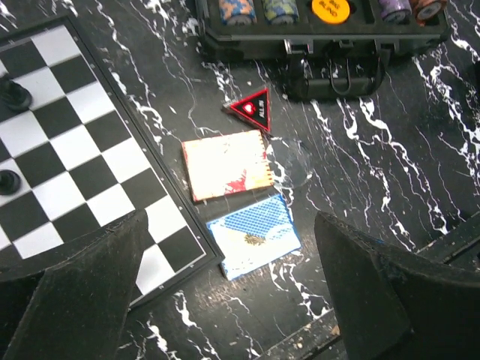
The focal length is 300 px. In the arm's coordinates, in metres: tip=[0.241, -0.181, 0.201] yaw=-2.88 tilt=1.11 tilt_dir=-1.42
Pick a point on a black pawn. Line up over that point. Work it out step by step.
Black pawn: pixel (16, 97)
Where the gripper would land: (196, 233)
Offset right in the image ≈ -0.177 m
Offset up in the image ≈ 0.122 m
Image right, in the arm's axes = (cos(yaw), sin(yaw)) = (cos(-2.88), sin(-2.88)) = (-0.966, -0.259)
Image up, in the arm's axes = (-sin(yaw), cos(yaw)) = (0.259, -0.966)
Move = offset right · image right + offset up · image up = -0.177 · (-0.966, -0.259) + 0.122 · (0.259, -0.966) = (0.203, -0.072) m
New position = tip + move = (0.241, -0.181) + (0.203, -0.072) = (0.444, -0.253) m
Distance to move = √(0.203² + (-0.072)²) = 0.215 m
Already lined up (within 0.02 m)? 0.215 ≥ 0.02, so no
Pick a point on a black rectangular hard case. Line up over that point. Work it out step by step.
Black rectangular hard case: pixel (367, 40)
Where the gripper would land: (196, 233)
Offset right in the image ≈ 0.197 m
Offset up in the image ≈ 0.235 m
Image right, in the arm's axes = (cos(yaw), sin(yaw)) = (cos(-2.88), sin(-2.88)) = (-0.966, -0.259)
Image up, in the arm's axes = (-sin(yaw), cos(yaw)) = (0.259, -0.966)
Move = offset right · image right + offset up · image up = 0.197 · (-0.966, -0.259) + 0.235 · (0.259, -0.966) = (-0.129, -0.278) m
New position = tip + move = (0.241, -0.181) + (-0.129, -0.278) = (0.112, -0.459) m
Distance to move = √((-0.129)² + (-0.278)²) = 0.306 m
Already lined up (within 0.02 m)? 0.306 ≥ 0.02, so no
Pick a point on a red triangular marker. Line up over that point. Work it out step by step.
Red triangular marker: pixel (252, 109)
Where the gripper would land: (196, 233)
Offset right in the image ≈ 0.062 m
Offset up in the image ≈ 0.151 m
Image right, in the arm's axes = (cos(yaw), sin(yaw)) = (cos(-2.88), sin(-2.88)) = (-0.966, -0.259)
Image up, in the arm's axes = (-sin(yaw), cos(yaw)) = (0.259, -0.966)
Move = offset right · image right + offset up · image up = 0.062 · (-0.966, -0.259) + 0.151 · (0.259, -0.966) = (-0.021, -0.162) m
New position = tip + move = (0.241, -0.181) + (-0.021, -0.162) = (0.220, -0.343) m
Distance to move = √((-0.021)² + (-0.162)²) = 0.163 m
Already lined up (within 0.02 m)? 0.163 ≥ 0.02, so no
